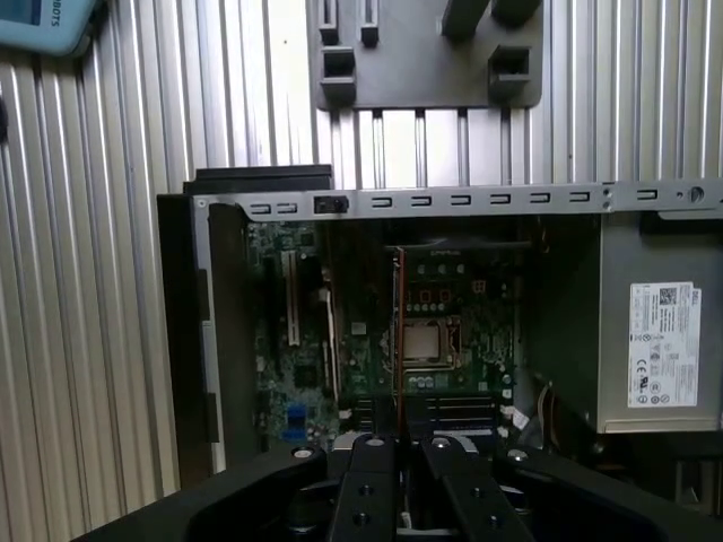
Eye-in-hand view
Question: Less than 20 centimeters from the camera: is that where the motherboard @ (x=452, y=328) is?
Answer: No.

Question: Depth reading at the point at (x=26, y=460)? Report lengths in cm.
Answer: Approximately 45.5 centimeters.

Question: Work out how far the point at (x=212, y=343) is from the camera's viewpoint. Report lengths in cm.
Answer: Approximately 27.1 centimeters.

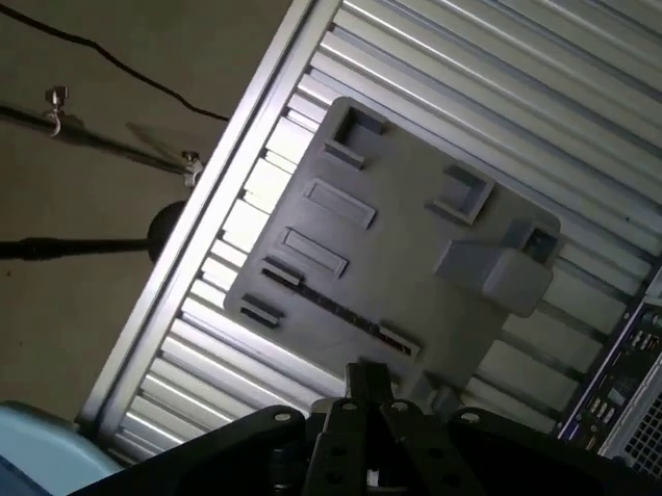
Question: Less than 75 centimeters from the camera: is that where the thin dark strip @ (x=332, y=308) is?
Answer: Yes.

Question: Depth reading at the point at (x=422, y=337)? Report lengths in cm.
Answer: Approximately 34.7 centimeters.

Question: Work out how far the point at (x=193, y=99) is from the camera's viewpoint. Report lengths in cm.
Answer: Approximately 112.2 centimeters.

